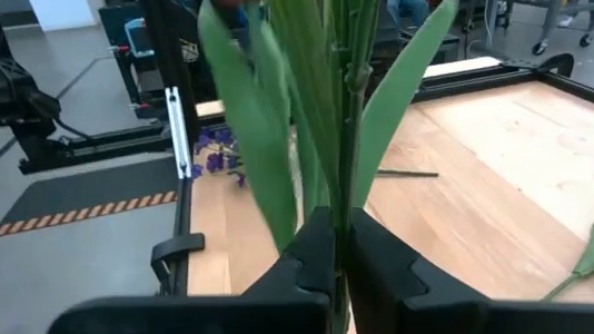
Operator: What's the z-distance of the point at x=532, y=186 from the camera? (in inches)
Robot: 18.0 inches.
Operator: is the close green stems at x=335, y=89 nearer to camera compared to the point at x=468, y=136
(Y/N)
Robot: Y.
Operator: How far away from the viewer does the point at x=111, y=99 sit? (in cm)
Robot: 309.9 centimetres.
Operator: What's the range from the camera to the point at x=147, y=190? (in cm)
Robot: 201.3 centimetres.
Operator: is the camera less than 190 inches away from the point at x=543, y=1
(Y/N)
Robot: Y.
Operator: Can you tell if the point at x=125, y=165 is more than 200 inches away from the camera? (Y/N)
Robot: N.
